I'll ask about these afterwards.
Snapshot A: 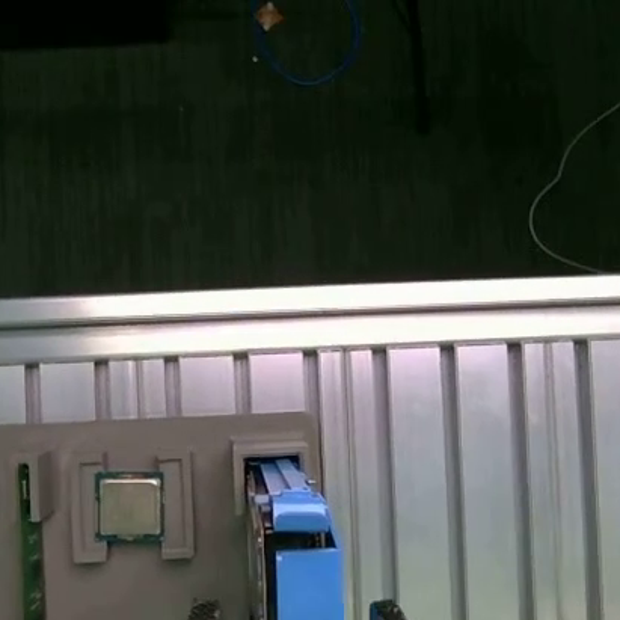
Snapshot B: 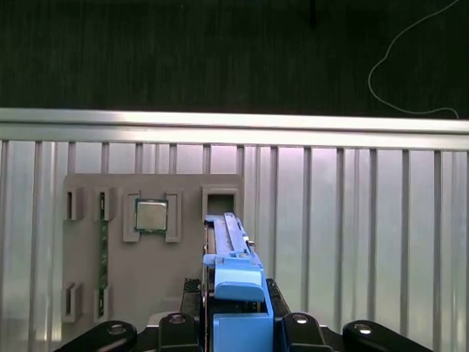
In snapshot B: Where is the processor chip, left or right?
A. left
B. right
A.
